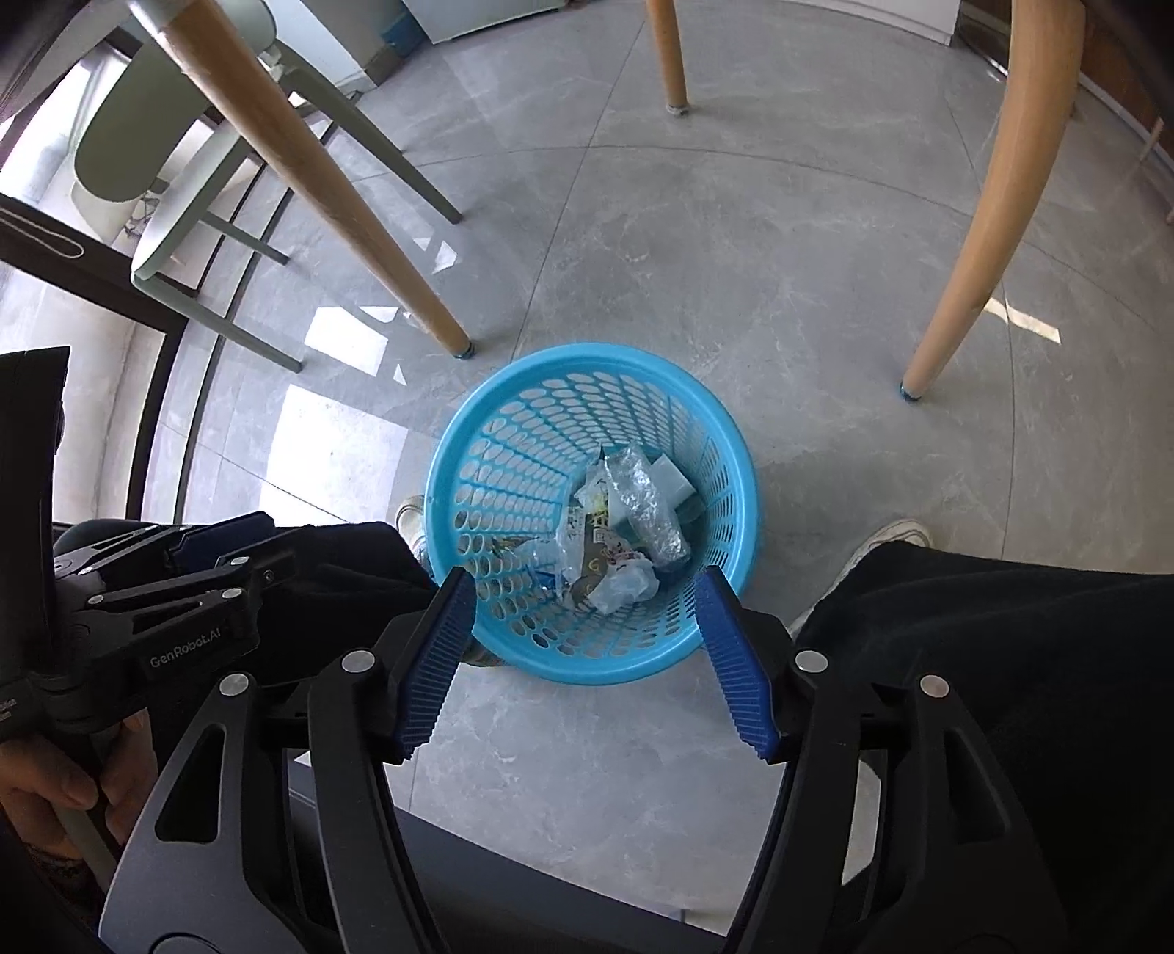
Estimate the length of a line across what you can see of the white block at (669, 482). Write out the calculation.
Real size ≈ 5.8 cm
Opposite edges: (653, 462), (685, 501)
Size in pixels = sqrt((685 - 653)^2 + (501 - 462)^2) = 50 px
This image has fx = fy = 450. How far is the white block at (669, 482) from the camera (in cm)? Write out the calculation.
Depth = focal length * real size / size in pixels = 450 * 5.8 / 50 = 52.2 cm
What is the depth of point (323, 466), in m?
0.744
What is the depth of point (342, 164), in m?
0.956
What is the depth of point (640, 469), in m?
0.499
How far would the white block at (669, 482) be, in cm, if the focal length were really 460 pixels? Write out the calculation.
Depth = focal length * real size / size in pixels = 460 * 5.8 / 50 = 53.4 cm
